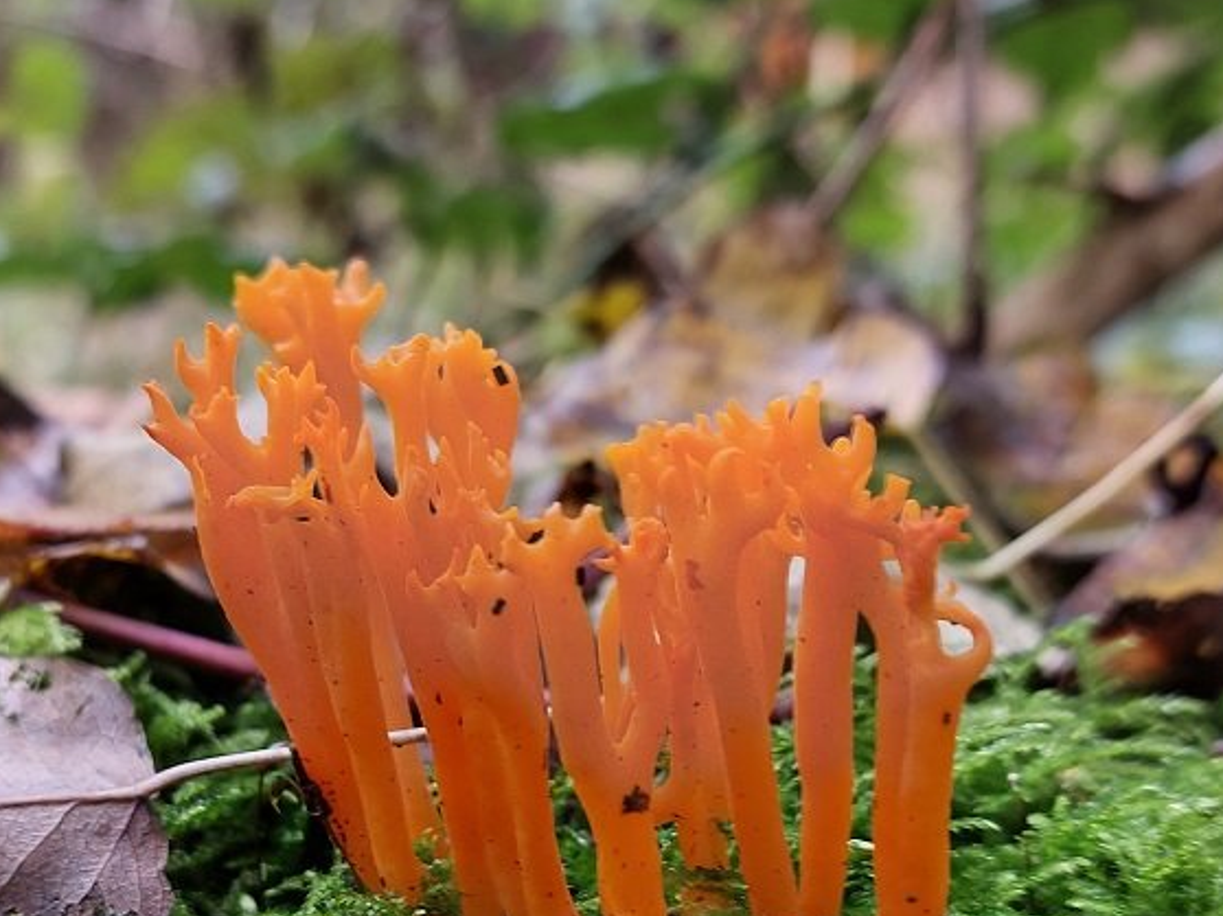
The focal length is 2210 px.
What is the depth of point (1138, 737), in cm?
17.9
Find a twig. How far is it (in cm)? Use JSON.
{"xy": [1164, 432], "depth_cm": 21.4}
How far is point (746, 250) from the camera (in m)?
0.26
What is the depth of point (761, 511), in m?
0.14
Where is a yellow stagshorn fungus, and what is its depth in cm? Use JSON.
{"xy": [568, 669], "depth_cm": 14.0}
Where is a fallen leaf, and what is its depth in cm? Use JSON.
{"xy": [735, 349], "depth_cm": 24.1}
